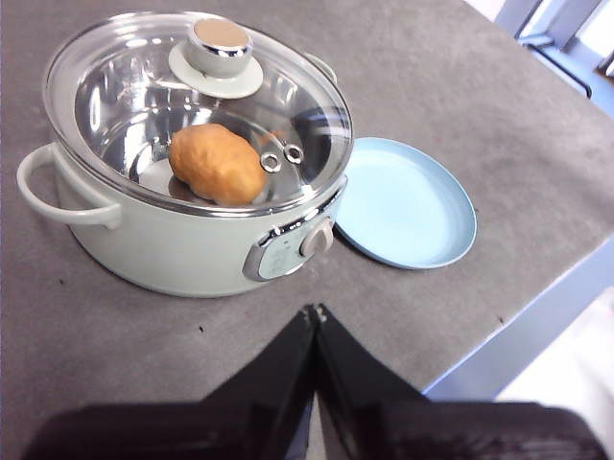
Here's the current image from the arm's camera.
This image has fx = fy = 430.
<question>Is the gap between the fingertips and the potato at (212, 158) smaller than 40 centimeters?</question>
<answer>Yes</answer>
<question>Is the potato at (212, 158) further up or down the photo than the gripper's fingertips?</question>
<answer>Up</answer>
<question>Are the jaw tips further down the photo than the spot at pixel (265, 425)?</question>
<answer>No</answer>
